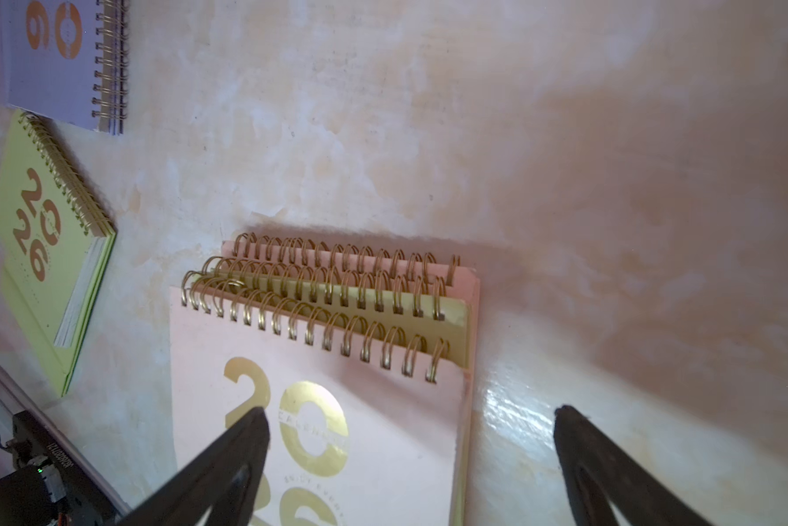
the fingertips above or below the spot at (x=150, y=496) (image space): above
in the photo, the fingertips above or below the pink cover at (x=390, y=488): above
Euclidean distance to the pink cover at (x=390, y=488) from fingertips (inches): 1.2
